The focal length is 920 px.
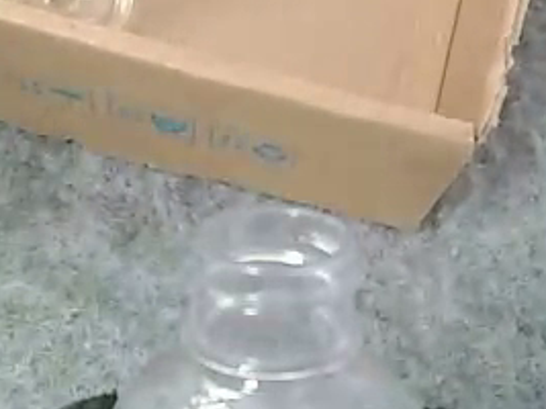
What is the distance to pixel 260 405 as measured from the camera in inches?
4.85

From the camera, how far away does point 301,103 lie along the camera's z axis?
0.575 ft

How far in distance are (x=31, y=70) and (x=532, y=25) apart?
5.04 inches

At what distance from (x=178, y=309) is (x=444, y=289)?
63 millimetres

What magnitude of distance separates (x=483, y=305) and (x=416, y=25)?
7.6cm

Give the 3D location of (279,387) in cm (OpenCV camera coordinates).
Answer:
(0.1, 2.5, 12.5)

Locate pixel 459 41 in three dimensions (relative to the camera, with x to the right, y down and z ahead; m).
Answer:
(0.045, -0.040, 0.230)

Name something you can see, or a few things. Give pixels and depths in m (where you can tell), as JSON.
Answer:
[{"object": "uncapped clear plastic bottle", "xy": [260, 303]}, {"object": "brown cardboard box", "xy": [107, 103], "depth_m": 0.198}]

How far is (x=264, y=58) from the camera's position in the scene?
0.238 meters

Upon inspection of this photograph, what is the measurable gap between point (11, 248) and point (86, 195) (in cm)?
2.2

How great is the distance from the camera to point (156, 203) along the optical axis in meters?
0.222

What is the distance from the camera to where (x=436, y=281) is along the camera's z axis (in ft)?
0.715

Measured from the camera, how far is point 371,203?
21.1 cm

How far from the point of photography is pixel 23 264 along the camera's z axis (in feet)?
0.707

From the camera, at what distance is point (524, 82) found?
0.779ft
